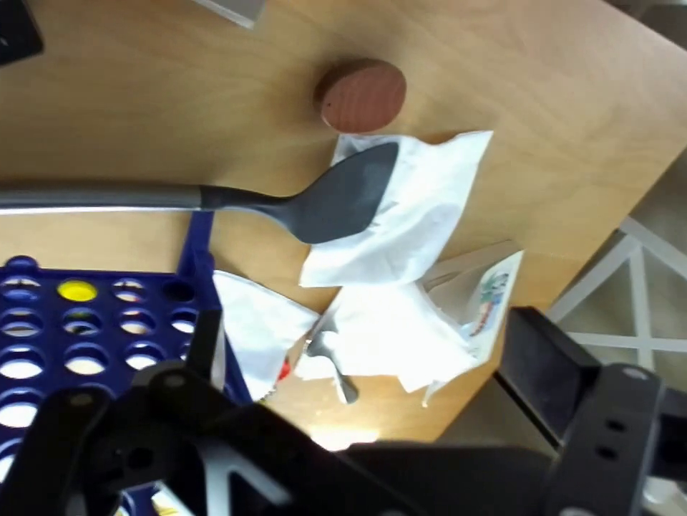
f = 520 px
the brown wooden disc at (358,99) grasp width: 7.0 cm
